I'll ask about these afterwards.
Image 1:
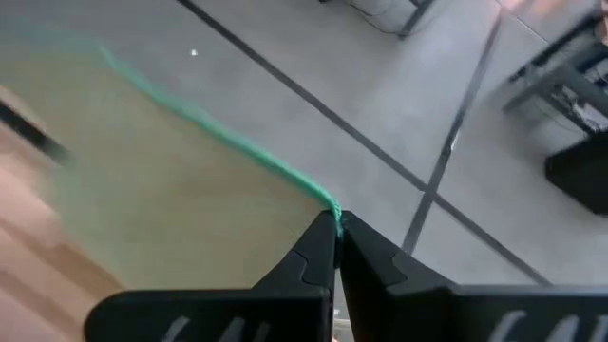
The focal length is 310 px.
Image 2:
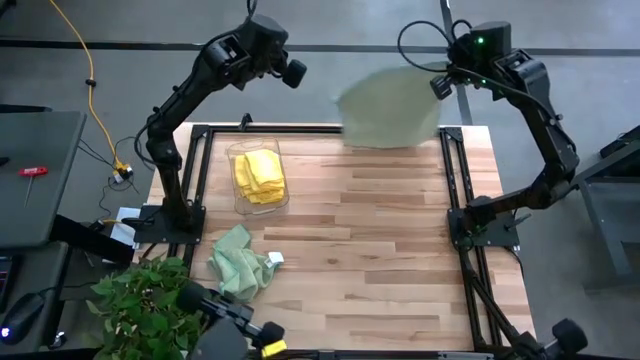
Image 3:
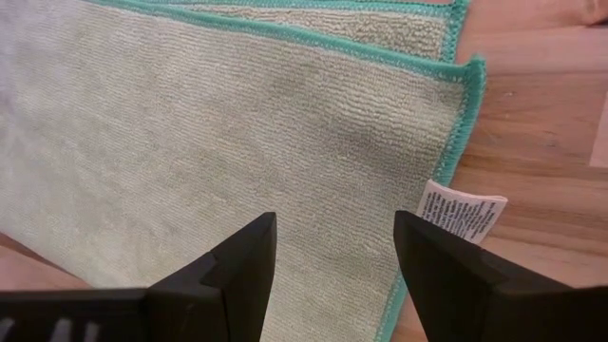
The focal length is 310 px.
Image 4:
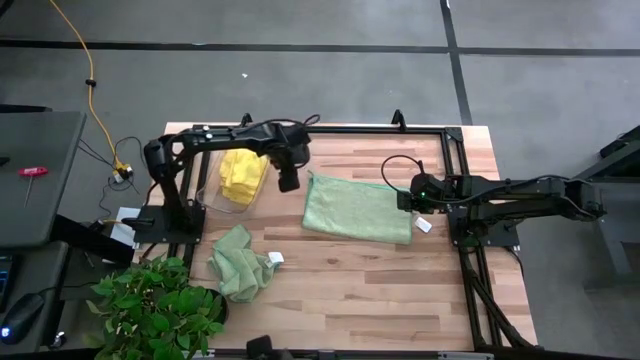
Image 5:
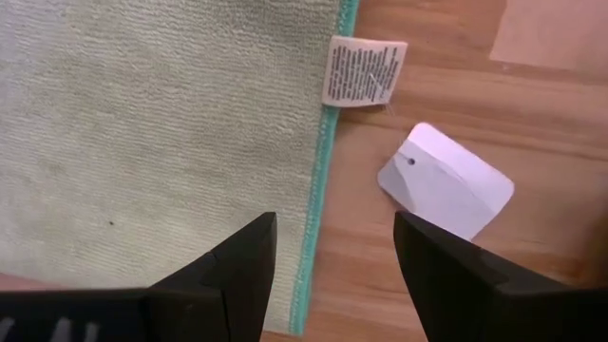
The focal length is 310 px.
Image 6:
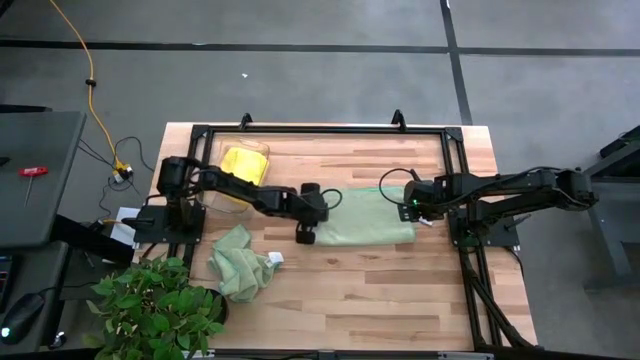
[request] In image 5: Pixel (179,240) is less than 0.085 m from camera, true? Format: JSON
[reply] {"result": false}
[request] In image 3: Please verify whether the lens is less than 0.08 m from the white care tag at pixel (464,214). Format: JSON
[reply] {"result": false}
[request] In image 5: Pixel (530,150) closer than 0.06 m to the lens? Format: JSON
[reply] {"result": false}
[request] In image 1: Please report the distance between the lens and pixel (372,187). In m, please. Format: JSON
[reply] {"result_m": 1.84}
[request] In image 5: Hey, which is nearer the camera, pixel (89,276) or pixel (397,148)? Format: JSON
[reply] {"result": "pixel (397,148)"}
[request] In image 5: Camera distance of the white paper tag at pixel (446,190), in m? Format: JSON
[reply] {"result_m": 0.13}
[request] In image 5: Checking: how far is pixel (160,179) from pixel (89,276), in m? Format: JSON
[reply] {"result_m": 0.09}
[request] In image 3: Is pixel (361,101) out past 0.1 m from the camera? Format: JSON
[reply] {"result": true}
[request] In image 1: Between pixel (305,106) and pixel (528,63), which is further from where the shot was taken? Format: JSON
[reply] {"result": "pixel (528,63)"}
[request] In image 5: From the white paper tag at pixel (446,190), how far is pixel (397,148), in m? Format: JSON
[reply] {"result_m": 0.03}
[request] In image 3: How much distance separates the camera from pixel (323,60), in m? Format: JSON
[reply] {"result_m": 0.14}
